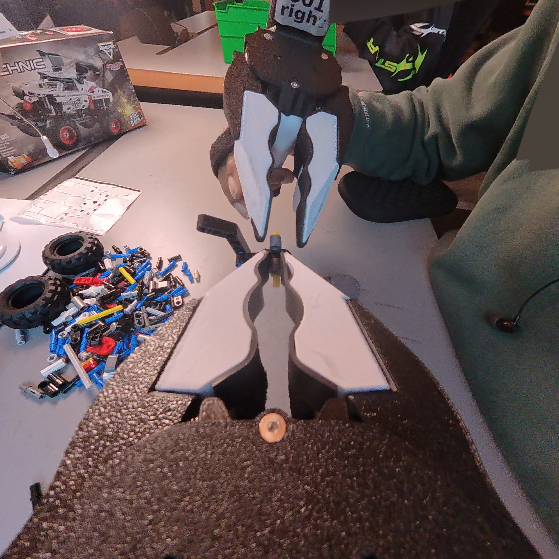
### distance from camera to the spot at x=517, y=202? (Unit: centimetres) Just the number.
21.1

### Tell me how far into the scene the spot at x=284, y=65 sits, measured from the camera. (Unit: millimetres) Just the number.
167

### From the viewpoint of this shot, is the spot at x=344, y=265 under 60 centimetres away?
Yes

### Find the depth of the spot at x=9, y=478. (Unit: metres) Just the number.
0.166

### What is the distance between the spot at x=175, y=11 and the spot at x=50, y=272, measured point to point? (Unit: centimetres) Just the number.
161.6

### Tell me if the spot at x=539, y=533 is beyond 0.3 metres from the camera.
No

